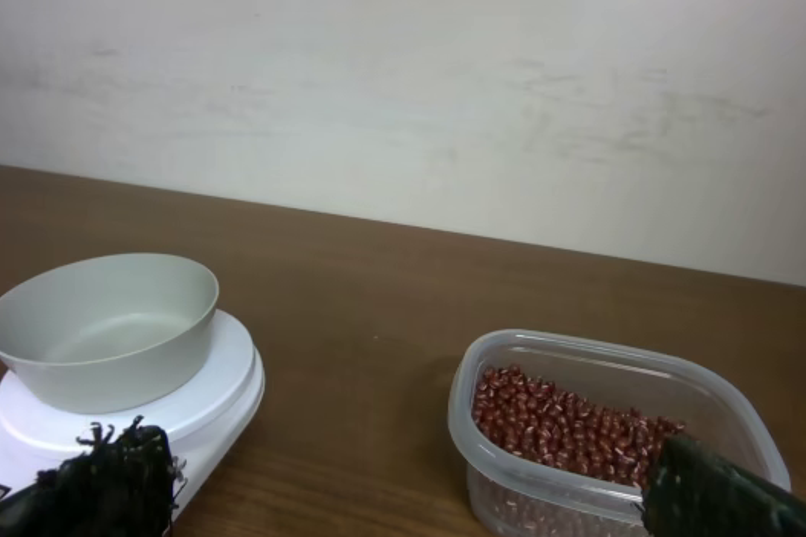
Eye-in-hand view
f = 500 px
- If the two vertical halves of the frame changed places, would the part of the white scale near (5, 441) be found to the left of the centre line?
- No.
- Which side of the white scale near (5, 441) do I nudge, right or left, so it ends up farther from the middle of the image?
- Right.
